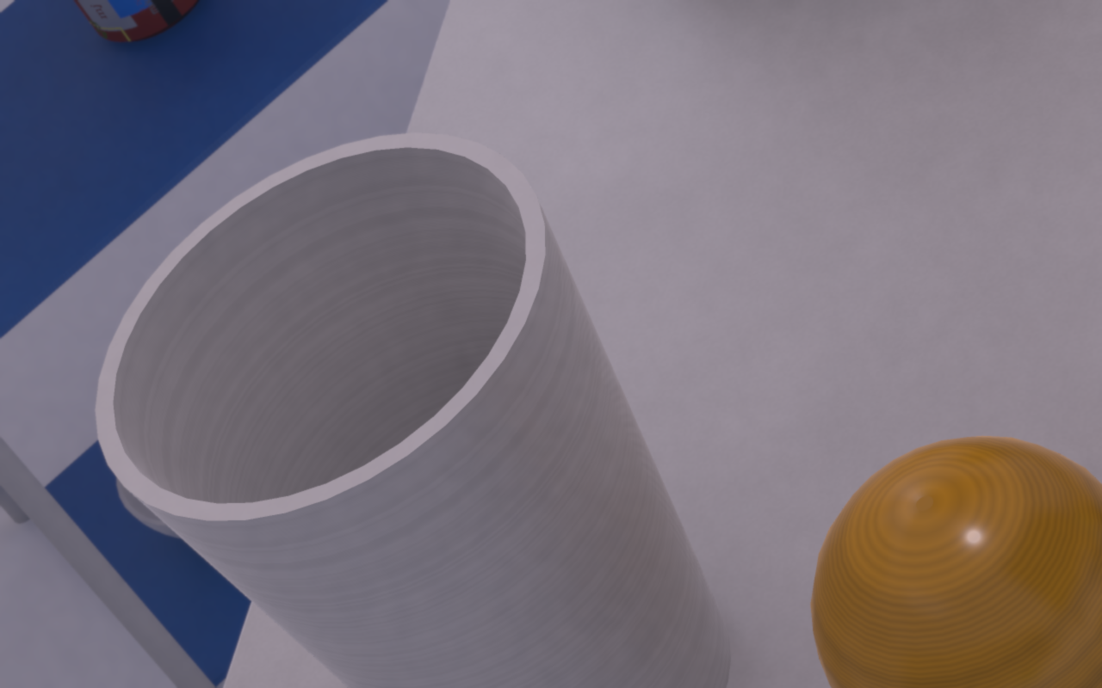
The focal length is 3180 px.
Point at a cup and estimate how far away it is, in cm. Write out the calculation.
Location: (352, 364)
Edge pixels: (206, 559), (616, 378)
Apparent size = √((616 − 206)² + (559 − 378)²) = 448 px
Real size ≈ 6.6 cm
Distance = focal length × real size ÷ apparent size = 3180 × 6.6 ÷ 448 = 46.8 cm
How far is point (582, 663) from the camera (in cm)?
47.2
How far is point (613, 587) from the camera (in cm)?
46.9
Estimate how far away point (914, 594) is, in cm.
43.9
